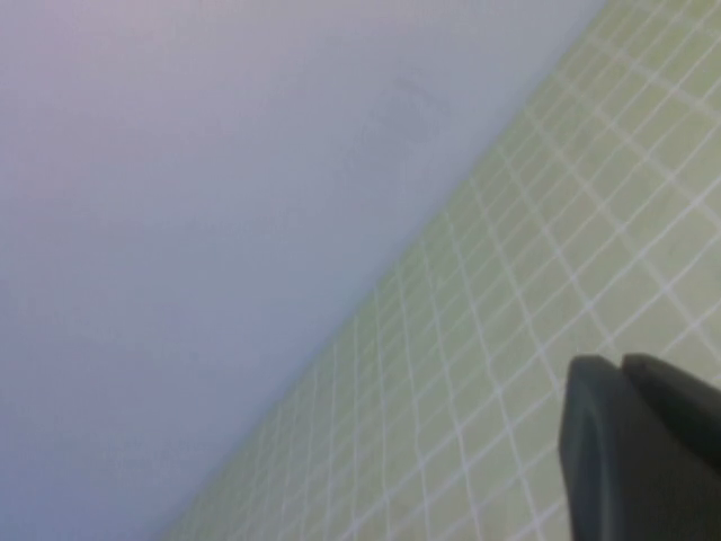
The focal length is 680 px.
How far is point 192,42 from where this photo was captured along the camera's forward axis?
69.4 cm

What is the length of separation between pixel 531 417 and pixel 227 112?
44.9 cm

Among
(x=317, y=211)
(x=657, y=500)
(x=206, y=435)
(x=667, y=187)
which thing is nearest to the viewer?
(x=657, y=500)

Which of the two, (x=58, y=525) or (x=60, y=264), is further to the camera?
(x=58, y=525)

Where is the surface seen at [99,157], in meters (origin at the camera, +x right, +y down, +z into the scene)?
(-0.283, -0.140, 0.753)

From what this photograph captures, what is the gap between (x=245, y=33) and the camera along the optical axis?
692mm

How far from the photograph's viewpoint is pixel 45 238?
80.3cm

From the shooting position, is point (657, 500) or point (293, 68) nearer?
point (657, 500)

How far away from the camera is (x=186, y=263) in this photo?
0.83 metres

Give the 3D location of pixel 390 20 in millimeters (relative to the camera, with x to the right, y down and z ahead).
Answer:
(32, -266, 693)

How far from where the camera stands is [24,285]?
0.84 meters

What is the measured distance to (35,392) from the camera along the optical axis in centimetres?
92.7

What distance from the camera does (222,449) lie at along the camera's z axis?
1002mm

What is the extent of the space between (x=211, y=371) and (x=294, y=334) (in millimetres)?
129

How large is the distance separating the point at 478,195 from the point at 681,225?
0.35 meters

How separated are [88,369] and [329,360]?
320 millimetres

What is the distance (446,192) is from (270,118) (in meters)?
0.22

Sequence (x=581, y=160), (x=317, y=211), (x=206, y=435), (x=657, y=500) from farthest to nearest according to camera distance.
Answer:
(x=206, y=435)
(x=317, y=211)
(x=581, y=160)
(x=657, y=500)

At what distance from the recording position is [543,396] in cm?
51.3

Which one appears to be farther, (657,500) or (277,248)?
(277,248)

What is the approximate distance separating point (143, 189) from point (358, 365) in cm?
33.3

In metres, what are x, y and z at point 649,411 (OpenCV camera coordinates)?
(0.039, 0.017, 0.092)

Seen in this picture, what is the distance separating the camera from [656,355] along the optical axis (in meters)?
0.44
